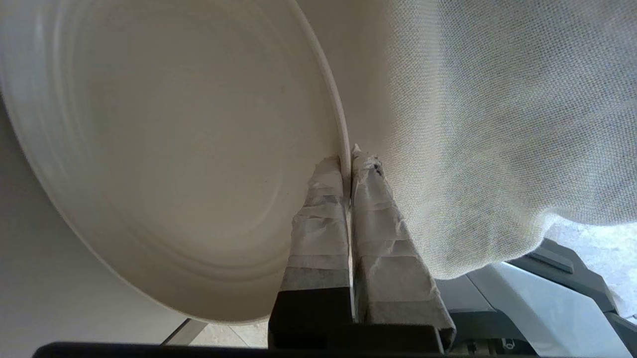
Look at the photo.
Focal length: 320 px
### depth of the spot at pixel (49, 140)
18.2 centimeters

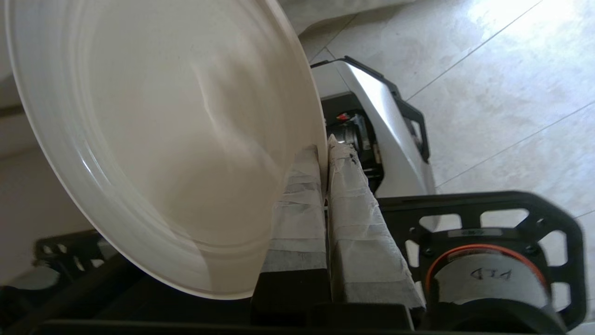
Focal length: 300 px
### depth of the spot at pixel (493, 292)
22.5 centimeters

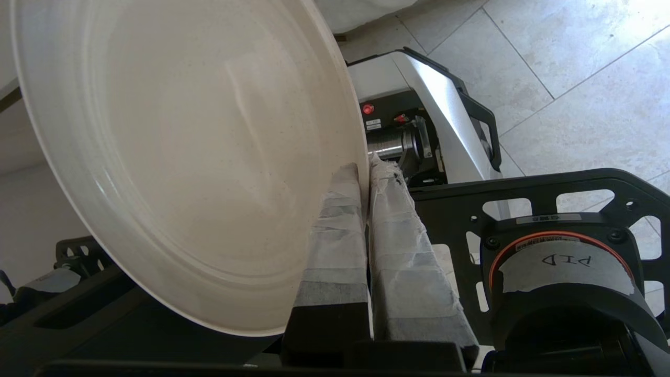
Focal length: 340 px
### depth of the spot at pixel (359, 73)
86.9 centimeters

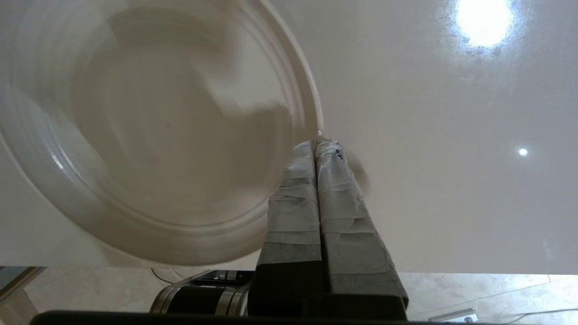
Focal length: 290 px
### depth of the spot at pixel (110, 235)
20.6 centimeters

